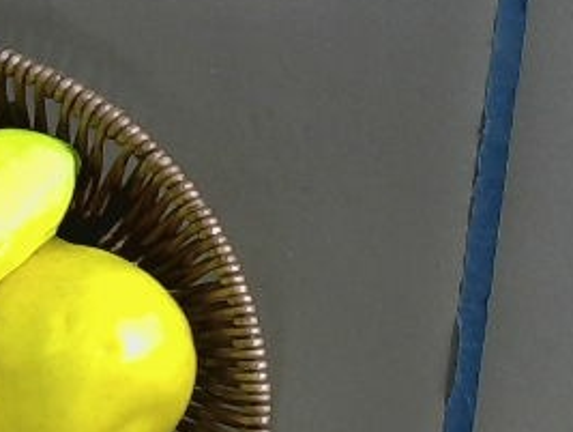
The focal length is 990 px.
Distance between the spot at pixel <501, 196> and the spot at pixel <275, 317> please
Measure in m.
0.088 meters.
Locate a stubby yellow fruit with one point.
<61, 370>
Need depth of the spot at pixel <563, 5> from the camera. Measure in m.
0.334 meters.
